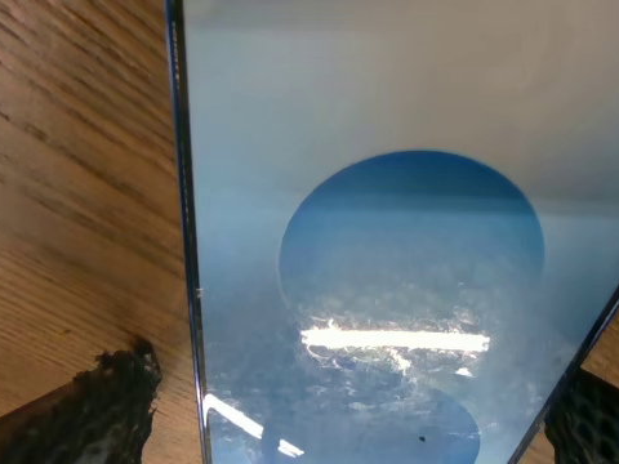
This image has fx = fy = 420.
**Which side would I find the phone at x=448, y=154 on relative to my fingers, left or right?
[1] left [2] right**
[2] right

